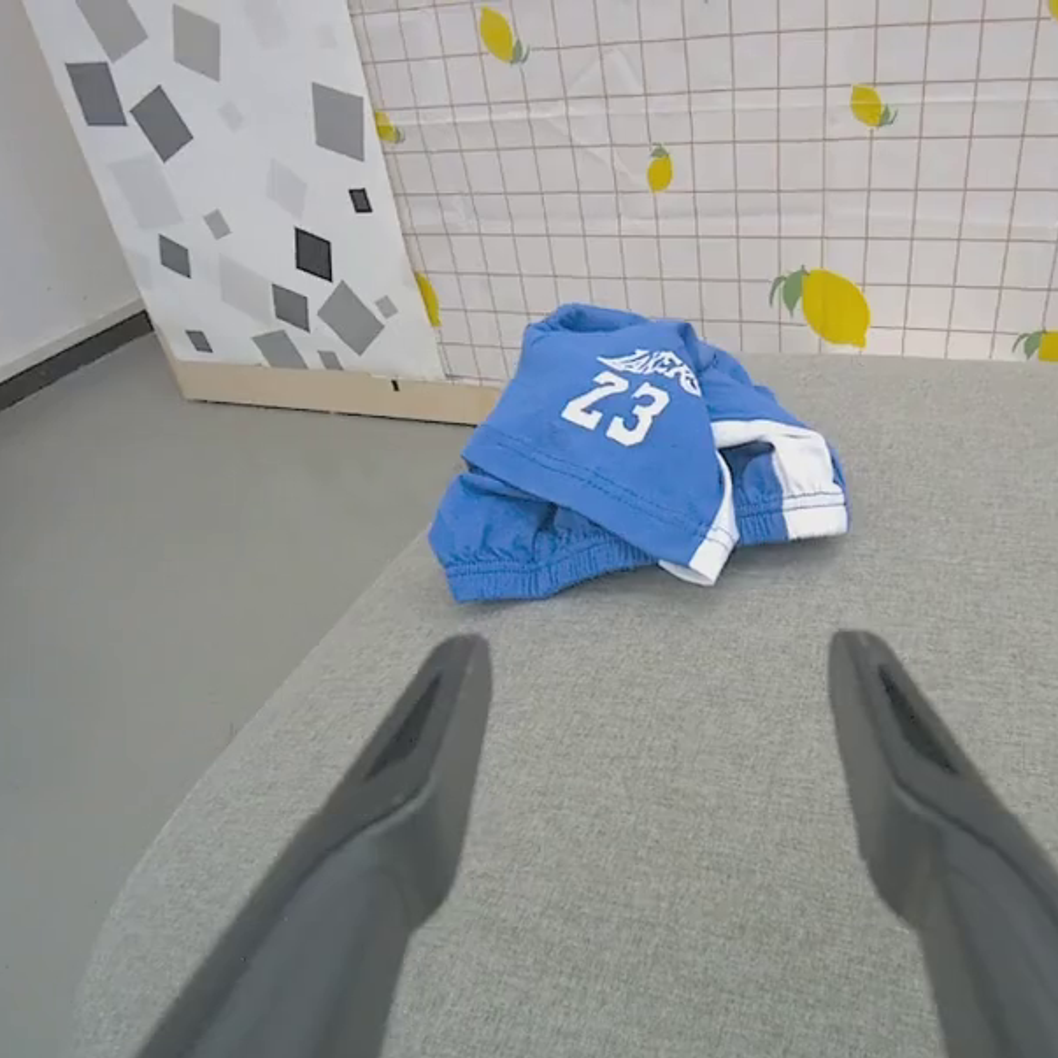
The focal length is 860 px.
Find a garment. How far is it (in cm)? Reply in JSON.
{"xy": [639, 458], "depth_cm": 35.8}
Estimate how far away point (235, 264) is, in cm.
127.6
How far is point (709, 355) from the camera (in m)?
0.421
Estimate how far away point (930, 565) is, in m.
0.347
